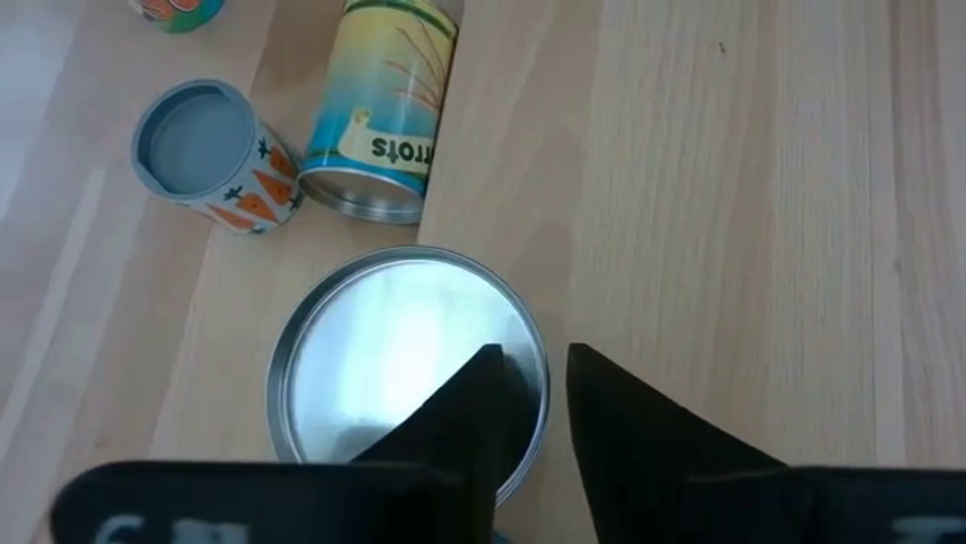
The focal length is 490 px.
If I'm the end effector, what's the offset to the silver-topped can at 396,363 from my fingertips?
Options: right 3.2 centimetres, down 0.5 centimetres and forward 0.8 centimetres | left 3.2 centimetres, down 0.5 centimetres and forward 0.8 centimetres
left 3.2 centimetres, down 0.5 centimetres and forward 0.8 centimetres
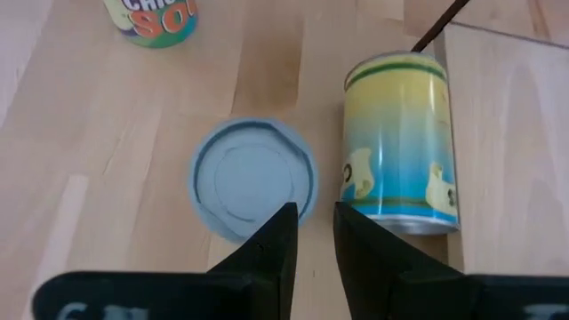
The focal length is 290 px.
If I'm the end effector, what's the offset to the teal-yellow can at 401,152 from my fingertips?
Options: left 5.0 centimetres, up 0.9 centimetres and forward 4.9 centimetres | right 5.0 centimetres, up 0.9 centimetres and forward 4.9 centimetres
right 5.0 centimetres, up 0.9 centimetres and forward 4.9 centimetres
